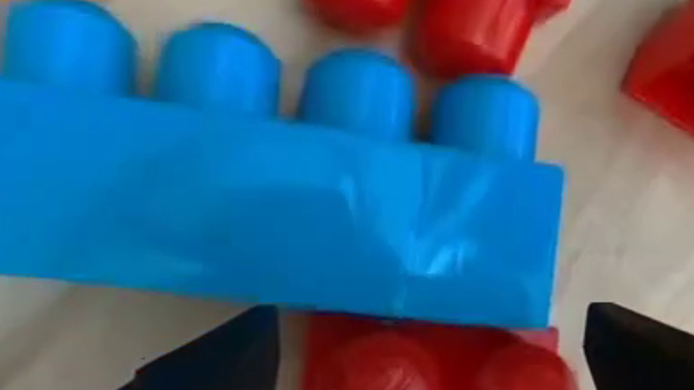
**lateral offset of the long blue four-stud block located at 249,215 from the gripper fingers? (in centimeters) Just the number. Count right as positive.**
-3.7

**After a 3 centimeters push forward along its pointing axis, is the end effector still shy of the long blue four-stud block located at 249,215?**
No.

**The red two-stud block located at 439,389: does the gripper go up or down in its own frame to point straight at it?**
down

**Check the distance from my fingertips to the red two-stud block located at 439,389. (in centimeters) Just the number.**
2.3

